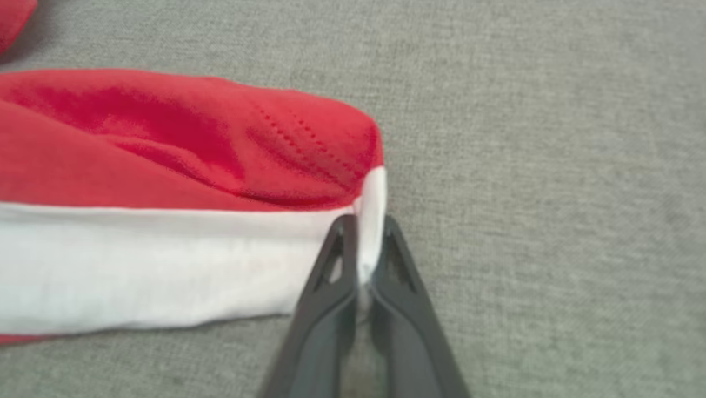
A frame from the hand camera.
Q: Figure out whether pixel [186, 189] or pixel [289, 366] is nearer the camera.
A: pixel [289, 366]
Q: distance from pixel [566, 120] to pixel [267, 169] in cm? Roughly is fine. Write numbers in words.
A: eight centimetres
Q: I'm trying to tell which is farther from the camera, pixel [196, 232] or pixel [122, 29].
A: pixel [122, 29]
Q: What's the distance from my viewpoint to pixel [267, 169] in cm? Roughly is fine. Write numbers in words.
A: ten centimetres
Q: What's the camera's distance to pixel [566, 120] in cm? Roughly is fine. Write numbers in words.
A: twelve centimetres
